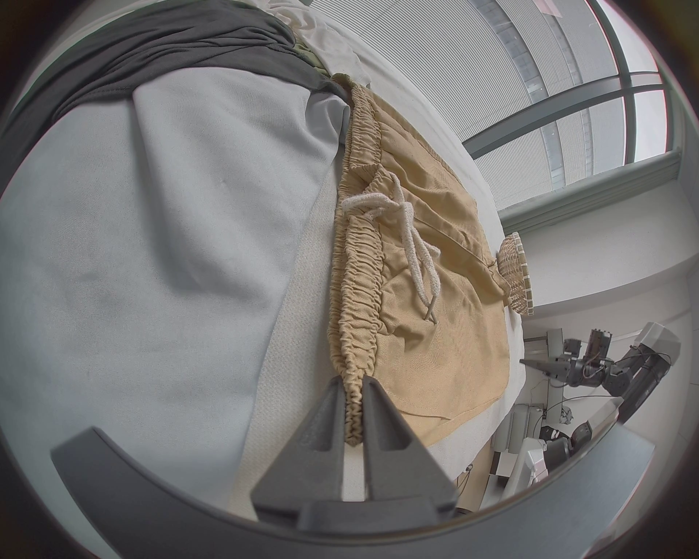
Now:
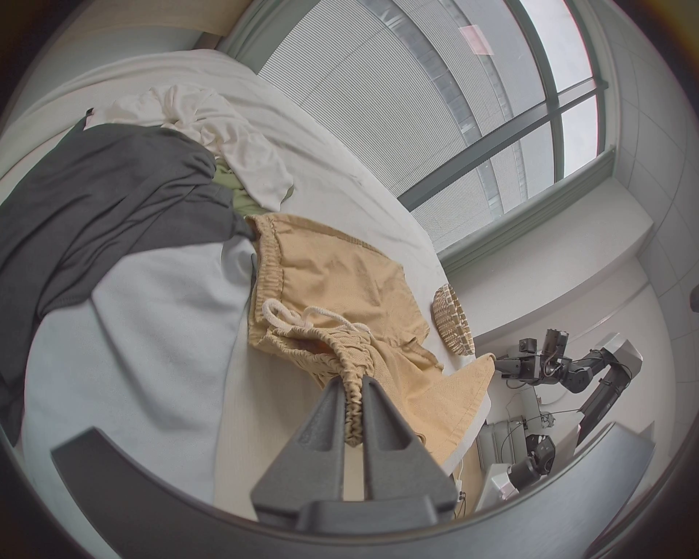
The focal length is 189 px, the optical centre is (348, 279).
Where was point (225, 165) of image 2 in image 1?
[303, 44]
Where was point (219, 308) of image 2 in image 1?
[303, 147]
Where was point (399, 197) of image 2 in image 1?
[461, 141]
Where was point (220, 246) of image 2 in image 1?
[307, 91]
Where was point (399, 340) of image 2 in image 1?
[482, 265]
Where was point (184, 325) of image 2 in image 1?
[256, 144]
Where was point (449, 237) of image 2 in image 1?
[511, 196]
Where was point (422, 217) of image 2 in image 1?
[485, 168]
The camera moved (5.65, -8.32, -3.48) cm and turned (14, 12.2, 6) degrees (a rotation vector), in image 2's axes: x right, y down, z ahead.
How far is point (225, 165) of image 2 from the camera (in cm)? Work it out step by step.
Same point in image 1: (303, 44)
Lens distortion: too large to triangulate
Estimated depth ≈ 21.2 cm
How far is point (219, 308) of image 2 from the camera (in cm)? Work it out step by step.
Same point in image 1: (303, 147)
Lens distortion: too large to triangulate
Estimated depth ≈ 15.2 cm
